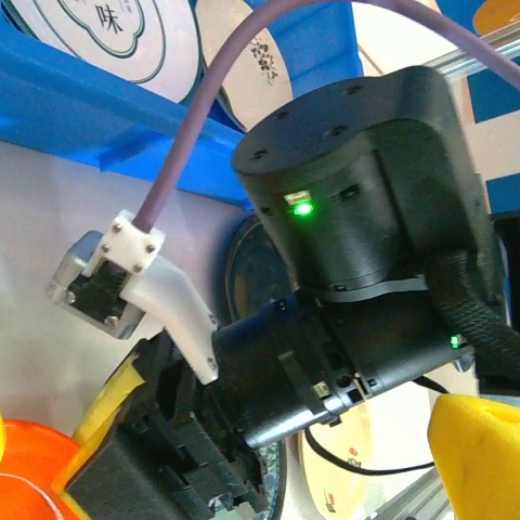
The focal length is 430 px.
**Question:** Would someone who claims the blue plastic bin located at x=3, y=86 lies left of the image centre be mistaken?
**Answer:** no

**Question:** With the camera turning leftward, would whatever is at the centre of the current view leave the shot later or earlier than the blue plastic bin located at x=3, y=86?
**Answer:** earlier

